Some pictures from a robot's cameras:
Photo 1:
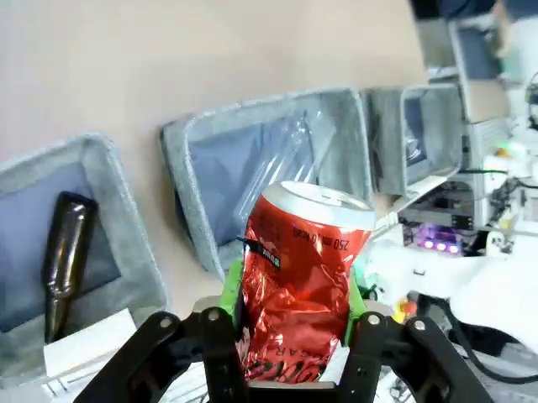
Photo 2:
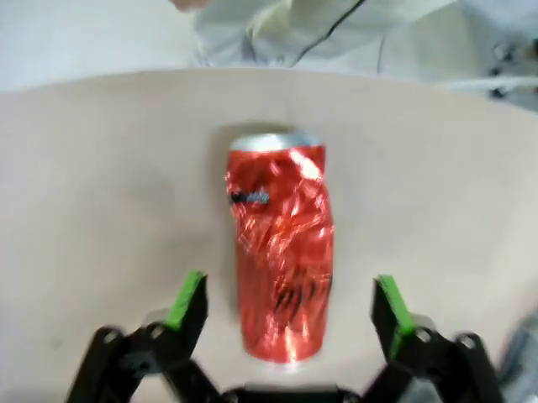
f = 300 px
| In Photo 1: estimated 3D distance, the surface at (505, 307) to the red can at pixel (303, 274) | 64.3 centimetres. |
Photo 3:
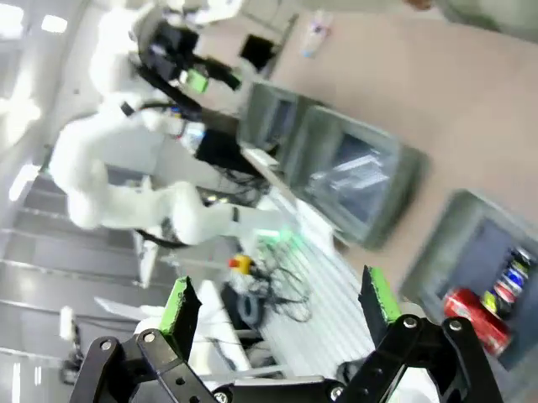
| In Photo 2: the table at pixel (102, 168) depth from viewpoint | 15.6 centimetres. |
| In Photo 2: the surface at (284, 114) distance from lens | 18.1 centimetres. |
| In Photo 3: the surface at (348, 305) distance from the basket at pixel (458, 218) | 45.8 centimetres. |
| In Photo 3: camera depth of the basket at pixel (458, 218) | 43.0 centimetres. |
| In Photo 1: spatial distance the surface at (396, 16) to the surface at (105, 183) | 77.2 centimetres. |
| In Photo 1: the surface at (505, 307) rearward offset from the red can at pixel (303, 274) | 37.2 centimetres. |
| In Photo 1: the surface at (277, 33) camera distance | 45.6 centimetres. |
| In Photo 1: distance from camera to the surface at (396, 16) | 63.9 centimetres. |
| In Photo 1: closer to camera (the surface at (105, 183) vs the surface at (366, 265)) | The surface at (105, 183). |
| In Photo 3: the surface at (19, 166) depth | 333.1 centimetres. |
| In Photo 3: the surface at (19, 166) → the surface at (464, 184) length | 489.5 centimetres. |
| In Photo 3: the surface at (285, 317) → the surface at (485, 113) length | 86.7 centimetres. |
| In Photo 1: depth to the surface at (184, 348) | 9.9 centimetres. |
